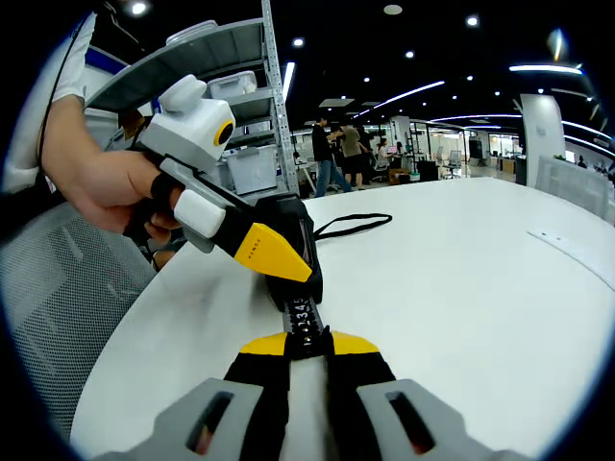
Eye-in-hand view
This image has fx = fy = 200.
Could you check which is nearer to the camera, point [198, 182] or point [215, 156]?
point [198, 182]

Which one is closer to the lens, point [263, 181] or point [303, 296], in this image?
point [303, 296]

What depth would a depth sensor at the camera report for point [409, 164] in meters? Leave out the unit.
4.237

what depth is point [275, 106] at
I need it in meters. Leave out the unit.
0.814

